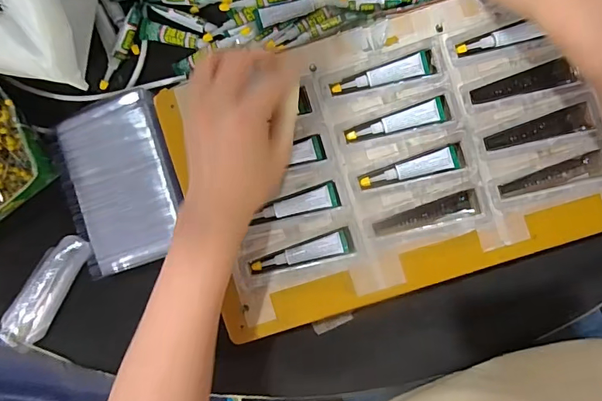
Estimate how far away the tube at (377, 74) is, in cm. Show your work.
Edges: (329, 86), (431, 61)
Physical size ≈ 9.1 cm
Apparent size = √((431 - 329)² + (86 - 61)²) = 105 px
Focal length ≈ 430 px
Depth = focal length · physical size / apparent size = 430 · 9.1 / 105 = 37.3 cm
